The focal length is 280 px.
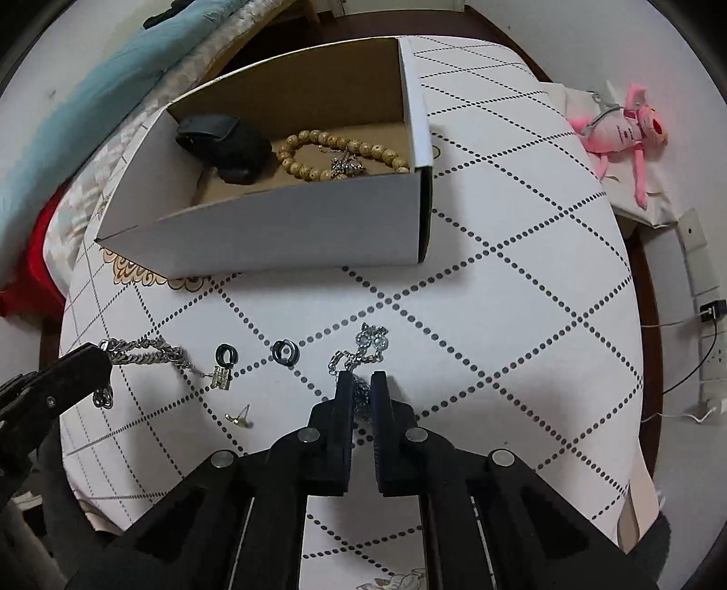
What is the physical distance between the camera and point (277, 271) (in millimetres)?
154

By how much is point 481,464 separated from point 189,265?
17.3cm

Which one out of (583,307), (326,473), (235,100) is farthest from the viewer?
(235,100)

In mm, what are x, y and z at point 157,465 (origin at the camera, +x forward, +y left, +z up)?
(137, 146, -112)

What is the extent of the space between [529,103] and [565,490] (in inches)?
11.19

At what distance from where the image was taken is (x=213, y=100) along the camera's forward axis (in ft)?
0.45

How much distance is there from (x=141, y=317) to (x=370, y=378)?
0.590 ft

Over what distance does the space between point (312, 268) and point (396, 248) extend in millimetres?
50

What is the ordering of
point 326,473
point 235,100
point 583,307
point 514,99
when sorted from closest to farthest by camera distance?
point 326,473 < point 583,307 < point 235,100 < point 514,99

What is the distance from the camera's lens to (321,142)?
168 millimetres

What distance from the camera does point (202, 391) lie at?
5.68 inches

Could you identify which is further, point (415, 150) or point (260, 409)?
point (260, 409)

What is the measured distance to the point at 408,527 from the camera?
4.26 inches

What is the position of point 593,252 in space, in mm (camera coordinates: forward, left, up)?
(123, -140, 34)

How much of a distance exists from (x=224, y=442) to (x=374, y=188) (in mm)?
151

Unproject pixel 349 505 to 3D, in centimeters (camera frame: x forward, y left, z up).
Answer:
(11.6, 0.6, -10.0)

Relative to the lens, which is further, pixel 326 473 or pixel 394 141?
pixel 394 141

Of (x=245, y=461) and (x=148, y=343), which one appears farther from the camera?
(x=148, y=343)

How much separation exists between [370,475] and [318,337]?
2.93 inches

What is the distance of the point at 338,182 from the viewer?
0.08 m

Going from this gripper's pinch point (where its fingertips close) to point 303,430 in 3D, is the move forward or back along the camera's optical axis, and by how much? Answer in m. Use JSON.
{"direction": "back", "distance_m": 0.047}

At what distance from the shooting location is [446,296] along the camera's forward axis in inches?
5.30

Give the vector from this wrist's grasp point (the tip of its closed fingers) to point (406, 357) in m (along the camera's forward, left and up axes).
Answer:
(0.002, -0.020, 0.013)

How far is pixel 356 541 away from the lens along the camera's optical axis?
0.11 meters

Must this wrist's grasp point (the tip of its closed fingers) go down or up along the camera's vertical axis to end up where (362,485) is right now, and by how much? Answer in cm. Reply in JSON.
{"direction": "down", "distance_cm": 5.1}

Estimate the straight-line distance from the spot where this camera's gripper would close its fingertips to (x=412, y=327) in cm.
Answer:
3.6

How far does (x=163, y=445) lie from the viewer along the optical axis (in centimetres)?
14.0
